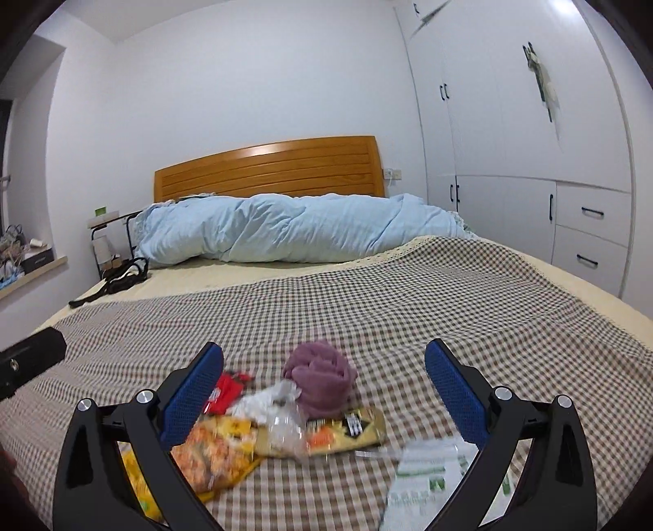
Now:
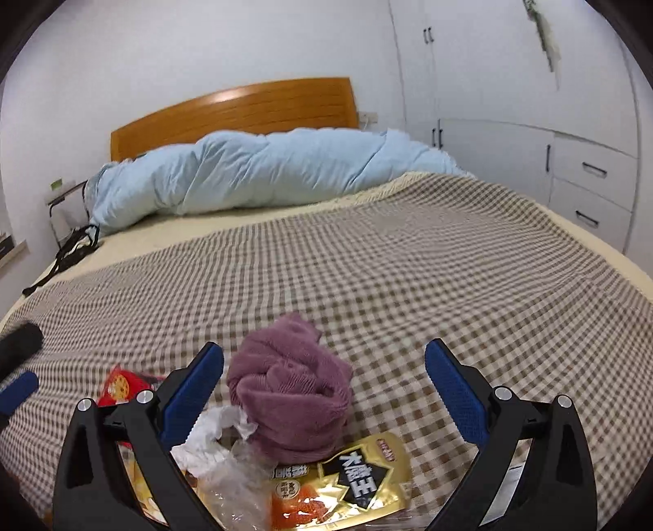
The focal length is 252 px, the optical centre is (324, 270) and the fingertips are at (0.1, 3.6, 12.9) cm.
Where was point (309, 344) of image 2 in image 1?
[332, 352]
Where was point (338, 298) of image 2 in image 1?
[353, 333]
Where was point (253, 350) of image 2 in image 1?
[302, 353]
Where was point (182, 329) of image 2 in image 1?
[245, 347]
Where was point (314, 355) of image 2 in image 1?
[335, 356]
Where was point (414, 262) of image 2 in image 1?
[409, 310]
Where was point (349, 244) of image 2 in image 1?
[365, 297]
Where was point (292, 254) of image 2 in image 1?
[322, 302]
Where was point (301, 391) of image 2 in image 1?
[326, 373]
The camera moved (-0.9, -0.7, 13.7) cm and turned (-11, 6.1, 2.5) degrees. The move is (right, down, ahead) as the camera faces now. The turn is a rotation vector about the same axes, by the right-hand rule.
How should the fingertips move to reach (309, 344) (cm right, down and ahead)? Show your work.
Same point in image 1: (332, 352)
Lens distortion: too large to triangulate
Depth ≈ 14.5 cm
Right of the camera = (x − centre x) × depth ÷ focal length = (309 − 324) × 14.5 ÷ 252 = -0.9 cm
Down from the camera = (y − centre y) × depth ÷ focal length = (344 − 270) × 14.5 ÷ 252 = 4.3 cm
From the fingertips = (right, down, depth) − fingertips = (-0.9, 4.3, 14.5) − (0.1, 3.6, 12.9) = (-1.0, 0.7, 1.6) cm
Between the fingers? maybe
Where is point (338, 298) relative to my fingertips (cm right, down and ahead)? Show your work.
Same point in image 1: (353, 333)
Lens distortion: too large to triangulate
Depth ≈ 25.9 cm
Right of the camera = (x − centre x) × depth ÷ focal length = (338 − 324) × 25.9 ÷ 252 = 1.4 cm
Down from the camera = (y − centre y) × depth ÷ focal length = (298 − 270) × 25.9 ÷ 252 = 2.9 cm
From the fingertips = (right, down, depth) − fingertips = (1.4, 2.9, 25.9) − (0.1, 3.6, 12.9) = (1.3, -0.7, 13.0) cm
Between the fingers? no
